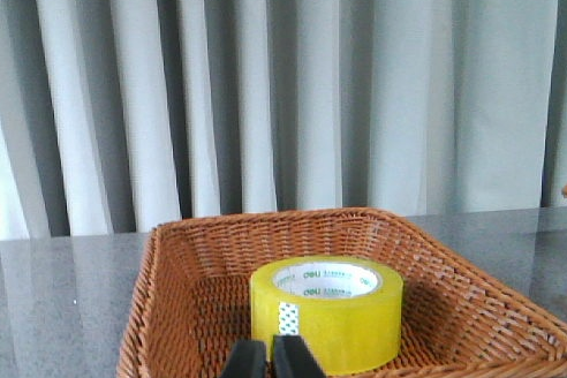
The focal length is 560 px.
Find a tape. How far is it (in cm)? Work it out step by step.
Pixel: (305, 302)
Edge pixels: (251, 315), (400, 315)
Size in pixels = 400 - 251 = 149 px
Real size: about 10.2 cm
Distance = focal length * real size / size in pixels = 560 * 10.2 / 149 = 38.3 cm
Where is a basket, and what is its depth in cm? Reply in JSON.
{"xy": [482, 350], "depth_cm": 35.8}
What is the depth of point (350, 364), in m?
0.369
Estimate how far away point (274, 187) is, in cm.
78.2
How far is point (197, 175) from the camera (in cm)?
74.6
